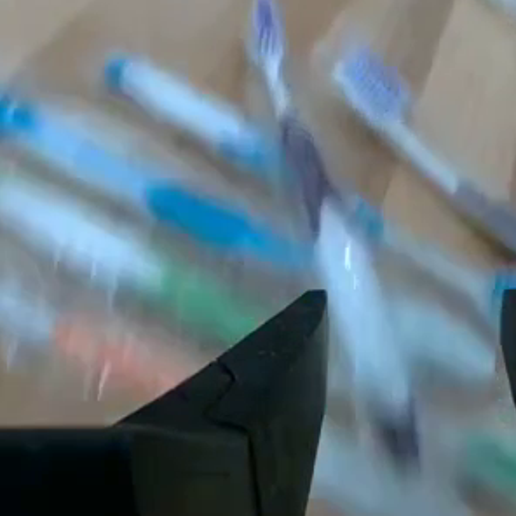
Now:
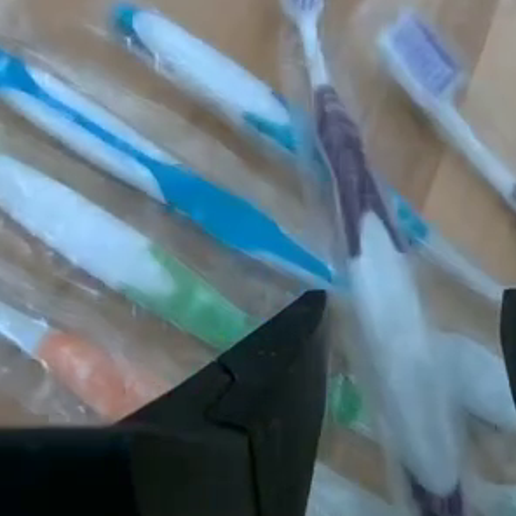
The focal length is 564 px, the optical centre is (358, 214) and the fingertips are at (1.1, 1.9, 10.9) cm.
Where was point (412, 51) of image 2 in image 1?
[362, 82]
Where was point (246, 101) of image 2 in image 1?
[221, 131]
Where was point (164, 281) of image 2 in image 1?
[158, 276]
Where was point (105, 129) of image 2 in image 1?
[101, 160]
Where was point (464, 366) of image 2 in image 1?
[419, 324]
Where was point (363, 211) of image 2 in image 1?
[324, 205]
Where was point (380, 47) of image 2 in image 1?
[335, 81]
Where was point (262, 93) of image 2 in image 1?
[234, 124]
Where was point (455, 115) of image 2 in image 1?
[404, 131]
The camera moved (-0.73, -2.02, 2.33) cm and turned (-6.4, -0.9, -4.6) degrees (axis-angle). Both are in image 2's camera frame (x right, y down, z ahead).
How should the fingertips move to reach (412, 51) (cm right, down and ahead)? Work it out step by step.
Match in image 1: (362, 82)
Lens distortion: small
Corrected for the turn = (362, 82) rotated by (6.4, 0.9, 4.6) degrees = (385, 15)
Parallax in y = 15 - 51 = -36 px
Pixels from centre = 15 - 214 = -199 px
Depth = (focal length * move down - pixels from centre * move ahead) / parallax = (564 * (-2.02) - (-199) * 2.33) / (-36) = (-1139.28 - (-463.67)) / (-36) = -675.61 / (-36) = 18.8 cm
Right of the camera = (x - centre x) * depth / focal length = (412 - 358) * 18.8 / 564 = 1.8 cm
Down from the camera = (y - centre y) * depth / focal length = (51 - 214) * 18.8 / 564 = -5.4 cm
Offset = (right, down, depth) - fingertips = (1.8, -5.4, 18.8) - (1.1, 1.9, 10.9) = (0.7, -7.3, 7.9) cm
Between the fingers? no
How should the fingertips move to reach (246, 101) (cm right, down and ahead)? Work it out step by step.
Match in image 1: (221, 131)
Lens distortion: small
Corrected for the turn = (221, 131) rotated by (6.4, 0.9, 4.6) degrees = (237, 55)
Parallax in y = 55 - 101 = -46 px
Pixels from centre = 55 - 214 = -159 px
Depth = (focal length * move down - pixels from centre * move ahead) / parallax = (564 * (-2.02) - (-159) * 2.33) / (-46) = (-1139.28 - (-370.47)) / (-46) = -768.81 / (-46) = 16.7 cm
Right of the camera = (x - centre x) * depth / focal length = (246 - 358) * 16.7 / 564 = -3.3 cm
Down from the camera = (y - centre y) * depth / focal length = (101 - 214) * 16.7 / 564 = -3.3 cm
Offset = (right, down, depth) - fingertips = (-3.3, -3.3, 16.7) - (1.1, 1.9, 10.9) = (-4.4, -5.2, 5.8) cm
Between the fingers? no
